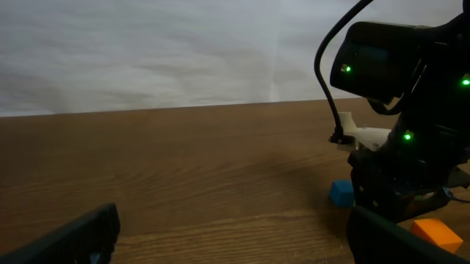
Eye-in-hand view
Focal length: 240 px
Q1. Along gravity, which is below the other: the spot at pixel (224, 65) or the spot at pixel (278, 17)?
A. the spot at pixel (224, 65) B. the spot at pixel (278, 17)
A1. A

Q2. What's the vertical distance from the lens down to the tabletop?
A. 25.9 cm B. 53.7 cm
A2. A

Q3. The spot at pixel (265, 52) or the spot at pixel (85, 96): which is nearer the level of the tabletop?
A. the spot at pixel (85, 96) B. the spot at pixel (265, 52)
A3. A

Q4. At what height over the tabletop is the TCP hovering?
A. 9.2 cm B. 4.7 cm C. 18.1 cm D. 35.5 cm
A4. C

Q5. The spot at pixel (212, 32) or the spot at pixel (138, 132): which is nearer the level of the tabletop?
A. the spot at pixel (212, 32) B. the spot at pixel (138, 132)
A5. B

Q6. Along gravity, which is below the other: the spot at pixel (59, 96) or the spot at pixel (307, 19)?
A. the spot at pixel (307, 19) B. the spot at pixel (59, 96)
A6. B

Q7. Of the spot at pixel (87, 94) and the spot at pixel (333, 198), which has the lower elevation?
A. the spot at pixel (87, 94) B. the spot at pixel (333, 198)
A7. B

